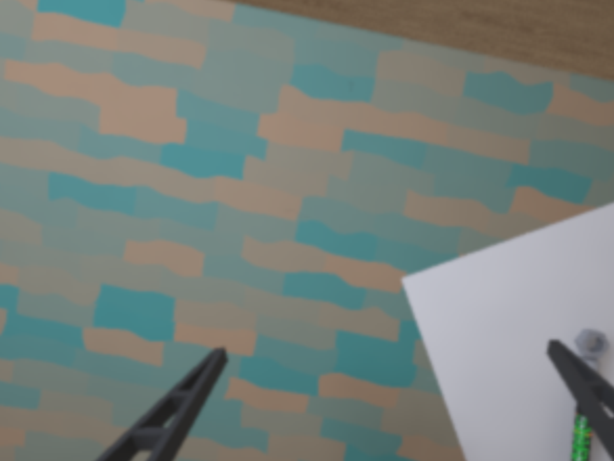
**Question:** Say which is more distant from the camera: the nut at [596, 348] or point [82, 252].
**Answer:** point [82, 252]

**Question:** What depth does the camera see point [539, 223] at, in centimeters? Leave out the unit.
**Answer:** 17.0

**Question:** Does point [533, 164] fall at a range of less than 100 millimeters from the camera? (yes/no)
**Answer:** No.

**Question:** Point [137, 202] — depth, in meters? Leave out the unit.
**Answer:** 0.216

